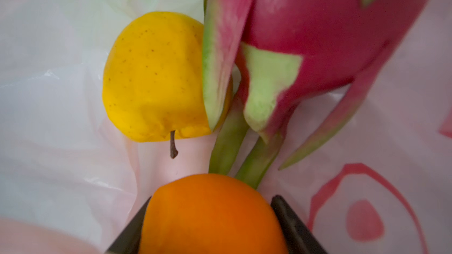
> Is this statement true or false: the red dragon fruit at (310, 16) is not to the left of the yellow fruit at (152, 99)?
true
> To crop this photo so the red dragon fruit at (310, 16) stays in but the yellow fruit at (152, 99) is cut off, which side should I trim from, right or left?
left
> Rejecting the object shown lower in the frame, which of the yellow fruit at (152, 99) or the red dragon fruit at (310, 16) would be chosen?
the red dragon fruit
> If the picture were flipped upside down, would the yellow fruit at (152, 99) be above the red dragon fruit at (310, 16)?
yes
